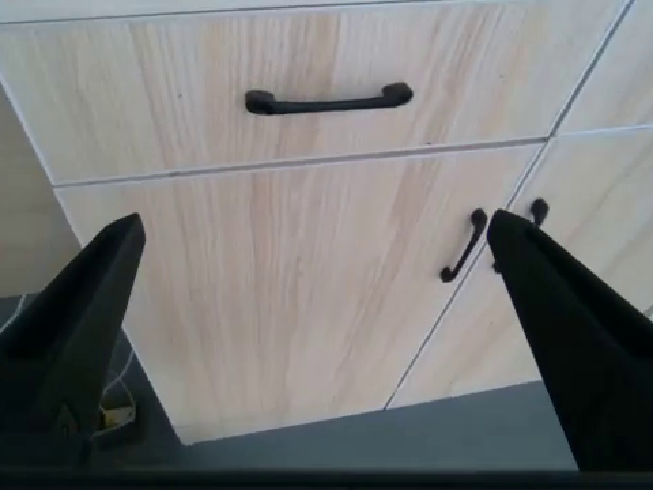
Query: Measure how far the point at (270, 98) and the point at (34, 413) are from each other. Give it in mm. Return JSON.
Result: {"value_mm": 293}
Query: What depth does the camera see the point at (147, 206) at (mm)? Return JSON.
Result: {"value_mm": 384}
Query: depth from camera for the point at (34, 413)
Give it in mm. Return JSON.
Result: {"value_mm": 63}
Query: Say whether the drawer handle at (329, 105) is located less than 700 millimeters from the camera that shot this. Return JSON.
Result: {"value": true}
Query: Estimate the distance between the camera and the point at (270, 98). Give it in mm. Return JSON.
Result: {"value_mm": 325}
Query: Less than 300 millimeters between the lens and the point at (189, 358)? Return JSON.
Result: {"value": false}
